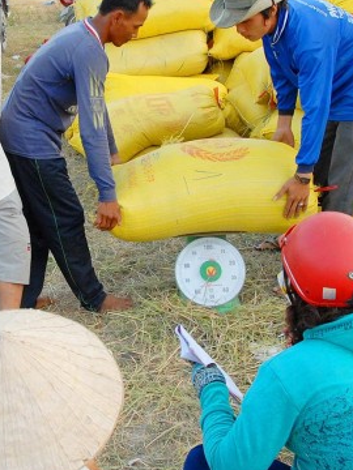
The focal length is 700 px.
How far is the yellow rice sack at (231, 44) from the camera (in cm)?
522.7
